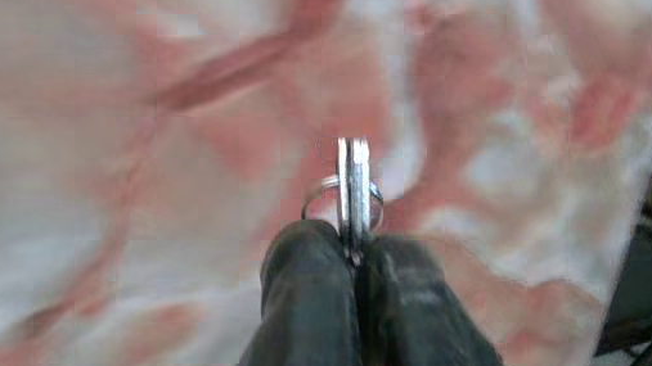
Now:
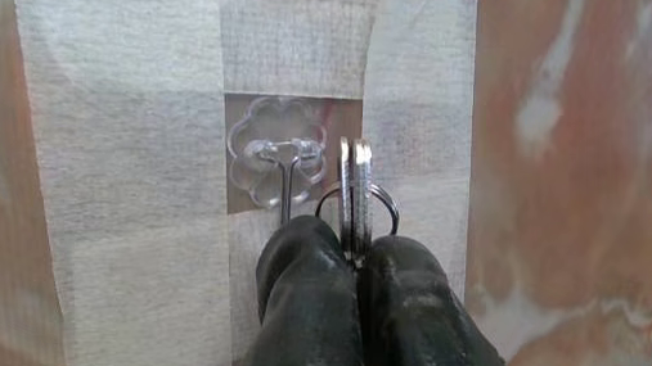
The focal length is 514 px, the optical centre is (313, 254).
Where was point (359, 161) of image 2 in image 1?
moved
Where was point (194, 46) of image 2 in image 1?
out of view
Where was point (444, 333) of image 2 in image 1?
on the gripper
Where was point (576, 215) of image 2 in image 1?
out of view
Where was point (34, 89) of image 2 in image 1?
out of view
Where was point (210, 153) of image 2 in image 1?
out of view
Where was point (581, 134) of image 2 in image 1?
out of view
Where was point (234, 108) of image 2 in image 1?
out of view
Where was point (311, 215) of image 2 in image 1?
moved
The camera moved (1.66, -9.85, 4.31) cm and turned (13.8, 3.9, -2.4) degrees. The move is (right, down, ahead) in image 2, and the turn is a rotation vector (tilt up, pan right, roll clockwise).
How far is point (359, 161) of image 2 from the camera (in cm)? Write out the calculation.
Match in image 1: it moved, so can't triangulate
Estimated depth: about 11.1 cm
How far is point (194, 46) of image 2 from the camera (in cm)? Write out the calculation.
Match in image 1: out of view, so can't triangulate
Estimated depth: about 9.7 cm
